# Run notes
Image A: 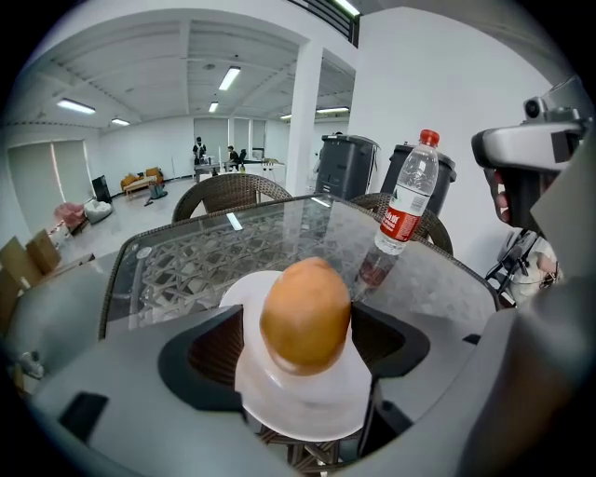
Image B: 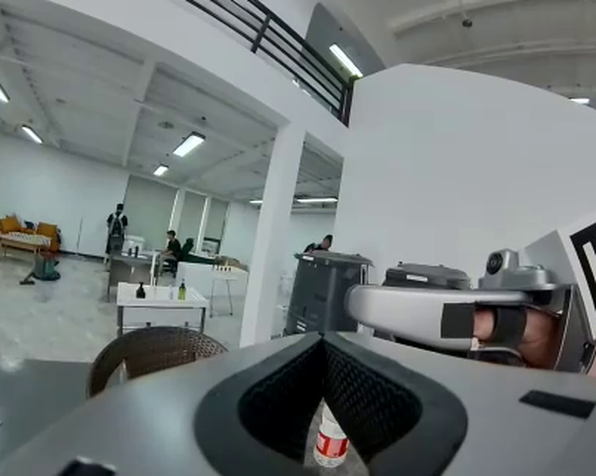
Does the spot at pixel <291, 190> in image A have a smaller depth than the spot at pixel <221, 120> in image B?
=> Yep.
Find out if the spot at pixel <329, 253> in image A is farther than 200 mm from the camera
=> Yep.
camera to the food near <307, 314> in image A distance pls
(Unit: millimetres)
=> 66 mm.
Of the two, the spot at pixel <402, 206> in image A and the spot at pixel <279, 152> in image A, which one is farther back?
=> The spot at pixel <279, 152> in image A.
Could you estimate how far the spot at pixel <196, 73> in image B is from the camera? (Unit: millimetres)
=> 1486 mm.
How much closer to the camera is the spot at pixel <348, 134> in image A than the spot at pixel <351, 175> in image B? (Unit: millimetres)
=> 771 mm.
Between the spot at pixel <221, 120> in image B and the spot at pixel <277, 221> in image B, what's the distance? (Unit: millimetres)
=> 1724 mm.
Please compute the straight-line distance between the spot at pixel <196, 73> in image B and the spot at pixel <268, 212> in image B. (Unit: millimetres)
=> 1371 mm.
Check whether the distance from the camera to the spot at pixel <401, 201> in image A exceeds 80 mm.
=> Yep.
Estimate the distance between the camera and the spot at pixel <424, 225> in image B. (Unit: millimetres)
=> 1914 mm.
